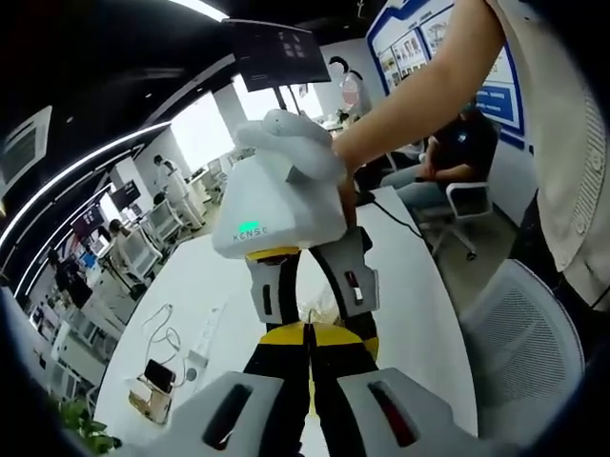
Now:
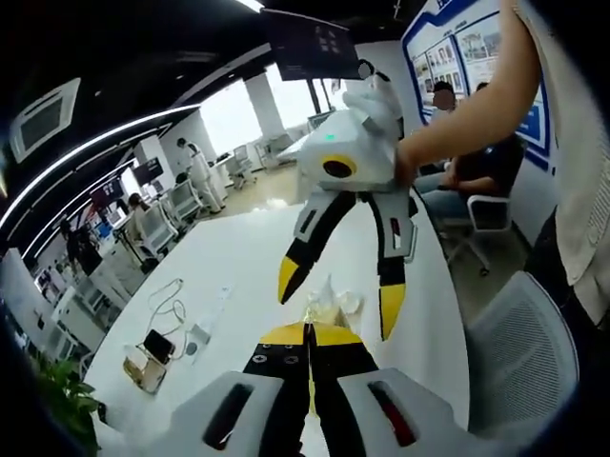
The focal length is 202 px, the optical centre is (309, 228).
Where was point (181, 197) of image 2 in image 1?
[161, 218]
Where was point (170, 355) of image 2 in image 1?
[172, 383]
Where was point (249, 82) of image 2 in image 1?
[217, 94]
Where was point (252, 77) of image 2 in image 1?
[220, 89]
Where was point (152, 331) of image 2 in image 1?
[151, 361]
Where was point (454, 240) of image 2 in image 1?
[437, 229]
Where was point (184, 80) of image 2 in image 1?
[153, 98]
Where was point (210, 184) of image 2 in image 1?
[188, 200]
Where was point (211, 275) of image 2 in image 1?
[199, 297]
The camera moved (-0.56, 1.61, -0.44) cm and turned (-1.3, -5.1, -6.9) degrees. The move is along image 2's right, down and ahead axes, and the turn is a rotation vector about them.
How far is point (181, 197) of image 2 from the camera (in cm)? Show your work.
In image 1: (161, 218)
Lens distortion: too large to triangulate
Depth ≈ 265.7 cm
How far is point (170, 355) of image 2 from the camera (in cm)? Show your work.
In image 1: (172, 383)
Lens distortion: too large to triangulate
Depth ≈ 36.1 cm
